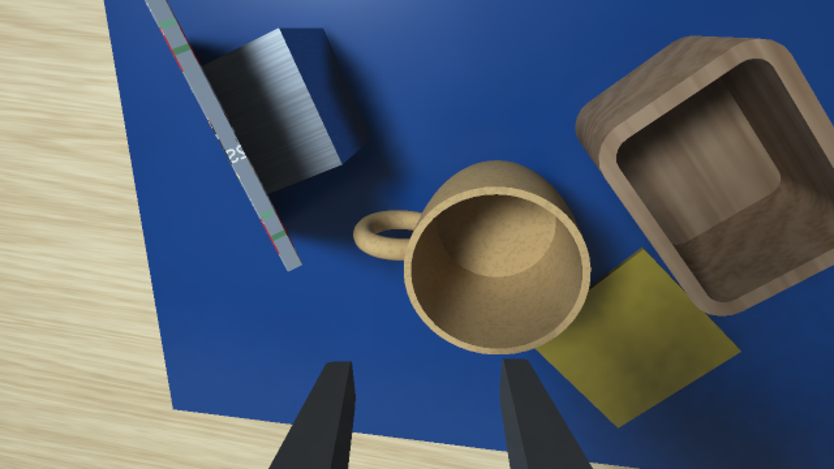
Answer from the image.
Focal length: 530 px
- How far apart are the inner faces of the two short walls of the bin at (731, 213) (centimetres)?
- 8.0 cm
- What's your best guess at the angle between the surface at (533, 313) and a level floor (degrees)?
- 88°
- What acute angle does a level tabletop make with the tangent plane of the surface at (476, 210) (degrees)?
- 0°
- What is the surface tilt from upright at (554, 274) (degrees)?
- 5°
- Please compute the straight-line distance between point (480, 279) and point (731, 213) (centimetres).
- 12.8 cm
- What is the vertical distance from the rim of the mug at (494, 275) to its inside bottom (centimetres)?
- 6.4 cm
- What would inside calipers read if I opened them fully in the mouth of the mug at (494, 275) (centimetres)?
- 7.1 cm
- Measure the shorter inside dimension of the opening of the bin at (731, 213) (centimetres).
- 5.8 cm
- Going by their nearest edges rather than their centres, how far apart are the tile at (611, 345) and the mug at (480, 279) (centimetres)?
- 2.7 cm
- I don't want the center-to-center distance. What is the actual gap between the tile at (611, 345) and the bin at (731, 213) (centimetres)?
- 0.4 cm
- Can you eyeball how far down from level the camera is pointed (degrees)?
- 67°
